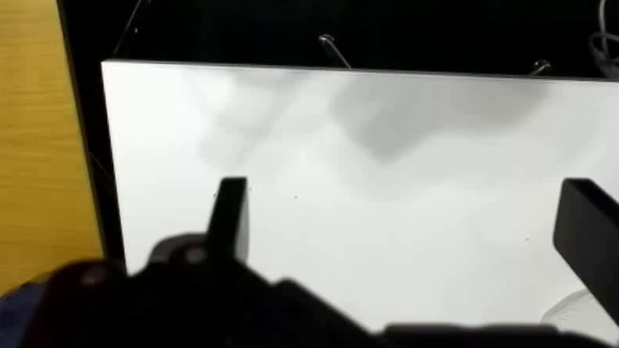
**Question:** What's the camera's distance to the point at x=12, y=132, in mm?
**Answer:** 638

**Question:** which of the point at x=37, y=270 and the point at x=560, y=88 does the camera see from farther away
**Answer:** point at x=37, y=270

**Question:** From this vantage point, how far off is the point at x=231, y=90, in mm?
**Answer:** 585

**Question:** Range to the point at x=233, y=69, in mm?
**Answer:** 576

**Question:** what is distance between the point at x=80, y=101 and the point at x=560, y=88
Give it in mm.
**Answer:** 500

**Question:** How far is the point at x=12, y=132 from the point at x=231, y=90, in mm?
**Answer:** 265

